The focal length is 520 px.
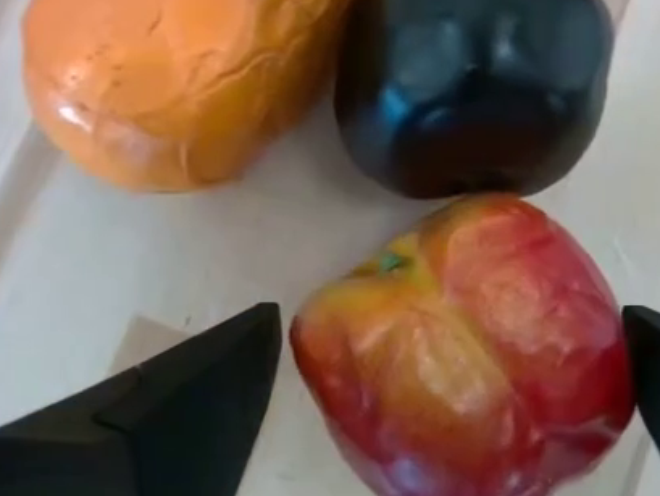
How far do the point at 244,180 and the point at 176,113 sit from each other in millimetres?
48

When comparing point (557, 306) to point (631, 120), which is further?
point (631, 120)

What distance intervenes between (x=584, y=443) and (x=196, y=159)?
0.085 m

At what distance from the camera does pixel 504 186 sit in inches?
4.21

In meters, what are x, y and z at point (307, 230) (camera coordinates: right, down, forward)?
(-0.005, -0.005, 0.138)

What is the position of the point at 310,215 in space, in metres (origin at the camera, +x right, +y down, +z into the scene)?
(-0.005, -0.009, 0.139)

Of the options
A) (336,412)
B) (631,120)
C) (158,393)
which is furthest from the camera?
(631,120)

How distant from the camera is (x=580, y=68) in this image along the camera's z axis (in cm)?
9.0

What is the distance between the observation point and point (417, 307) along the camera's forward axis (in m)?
0.087

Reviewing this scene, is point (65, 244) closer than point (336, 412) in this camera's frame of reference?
No

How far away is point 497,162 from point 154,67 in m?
0.065

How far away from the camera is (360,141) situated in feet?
0.356

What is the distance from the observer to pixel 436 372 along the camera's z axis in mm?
84

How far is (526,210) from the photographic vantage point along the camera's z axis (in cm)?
9.4

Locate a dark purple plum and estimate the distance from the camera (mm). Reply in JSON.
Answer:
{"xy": [475, 63], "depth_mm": 89}

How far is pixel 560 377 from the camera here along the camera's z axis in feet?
0.270

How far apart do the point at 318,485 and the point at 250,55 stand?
0.101m

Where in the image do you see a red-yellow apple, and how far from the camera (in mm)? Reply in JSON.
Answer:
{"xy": [468, 354], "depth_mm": 84}

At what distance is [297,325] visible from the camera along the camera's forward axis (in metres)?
0.099
